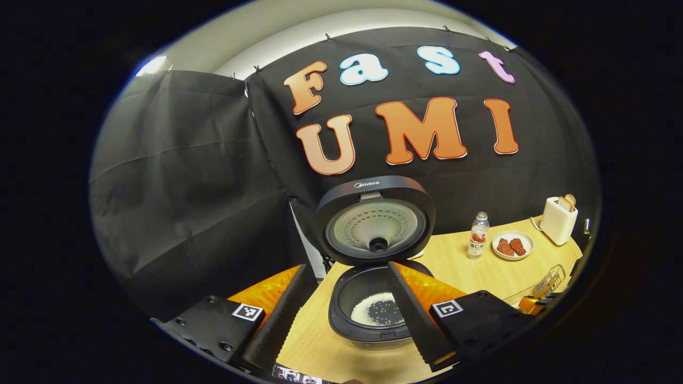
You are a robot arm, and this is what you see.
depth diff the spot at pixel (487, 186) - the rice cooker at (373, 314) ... 22.7 cm
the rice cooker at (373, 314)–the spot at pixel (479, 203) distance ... 66.6 cm
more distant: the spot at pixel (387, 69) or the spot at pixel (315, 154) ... the spot at pixel (315, 154)
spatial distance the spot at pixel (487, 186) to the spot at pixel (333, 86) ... 91.7 cm
